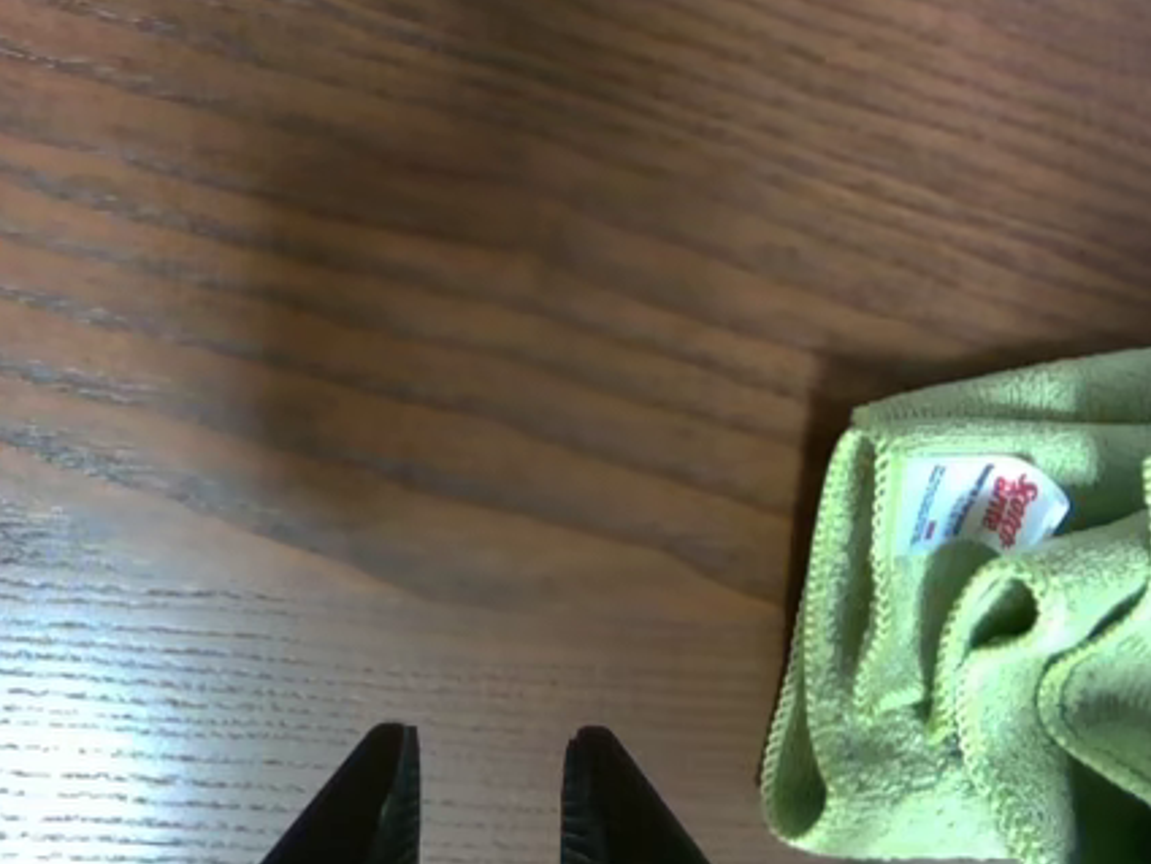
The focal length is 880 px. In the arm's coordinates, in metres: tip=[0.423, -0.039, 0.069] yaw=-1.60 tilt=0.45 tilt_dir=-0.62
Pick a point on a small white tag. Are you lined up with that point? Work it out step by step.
Small white tag: pixel (979, 502)
Where the gripper would land: (373, 594)
Gap right in the image ~ 0.110 m
Gap up in the image ~ 0.019 m
Image right, in the arm's axes = (cos(yaw), sin(yaw)) = (cos(-1.60), sin(-1.60)) = (-0.029, -1.000)
Image up, in the arm's axes = (-sin(yaw), cos(yaw)) = (1.000, -0.029)
Move = gap right * image right + gap up * image up = 0.110 * (-0.029, -1.000) + 0.019 * (1.000, -0.029) = (0.016, -0.111) m
Target = tip + move = (0.423, -0.039) + (0.016, -0.111) = (0.439, -0.150) m
Distance to move = sqrt(0.016**2 + (-0.111)**2) = 0.112 m
Lined up (within 0.02 m)? 0.112 >= 0.02, so no
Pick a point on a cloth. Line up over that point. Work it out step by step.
Cloth: pixel (1092, 689)
Where the gripper would land: (373, 594)
Gap right in the image ~ 0.138 m
Gap up in the image ~ -0.018 m
Image right, in the arm's axes = (cos(yaw), sin(yaw)) = (cos(-1.60), sin(-1.60)) = (-0.029, -1.000)
Image up, in the arm's axes = (-sin(yaw), cos(yaw)) = (1.000, -0.029)
Move = gap right * image right + gap up * image up = 0.138 * (-0.029, -1.000) + (-0.018) * (1.000, -0.029) = (-0.022, -0.137) m
Target = tip + move = (0.423, -0.039) + (-0.022, -0.137) = (0.401, -0.176) m
Distance to move = sqrt((-0.022)**2 + (-0.137)**2) = 0.139 m
Lined up to begin with (within 0.02 m)? 0.139 >= 0.02, so no
